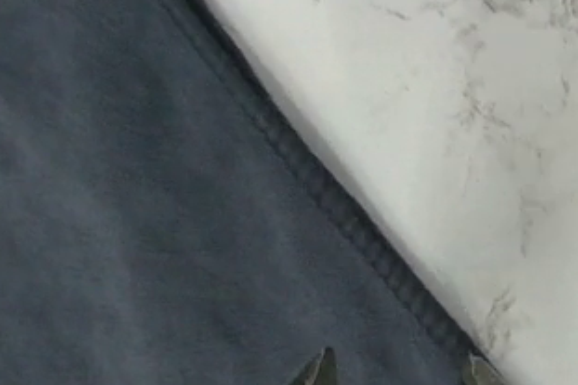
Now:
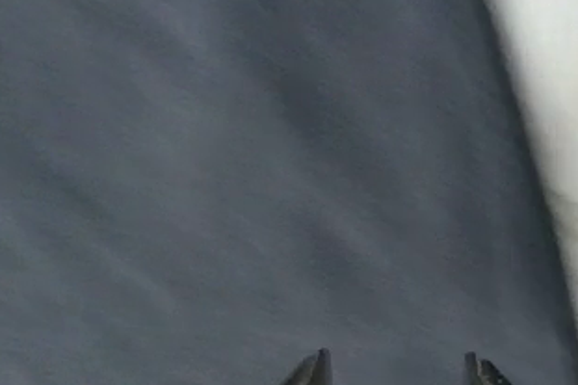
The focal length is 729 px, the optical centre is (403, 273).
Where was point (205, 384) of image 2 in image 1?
out of view
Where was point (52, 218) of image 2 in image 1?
out of view
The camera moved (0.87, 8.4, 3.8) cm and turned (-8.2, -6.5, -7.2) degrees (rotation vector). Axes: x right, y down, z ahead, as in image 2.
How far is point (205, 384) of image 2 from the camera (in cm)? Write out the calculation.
Match in image 1: out of view, so can't triangulate
Estimated depth ≈ 23.1 cm
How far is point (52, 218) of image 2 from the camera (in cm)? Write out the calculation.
Match in image 1: out of view, so can't triangulate
Estimated depth ≈ 23.7 cm
